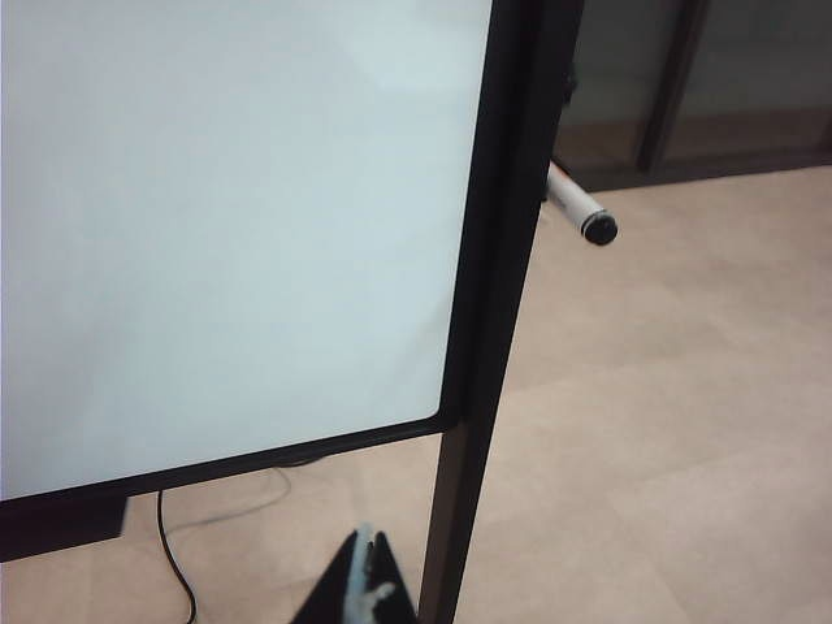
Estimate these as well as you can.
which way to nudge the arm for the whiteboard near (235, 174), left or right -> Left
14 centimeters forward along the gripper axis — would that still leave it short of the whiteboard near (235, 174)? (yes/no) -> Yes
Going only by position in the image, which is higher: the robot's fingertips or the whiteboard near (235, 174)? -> The whiteboard near (235, 174)
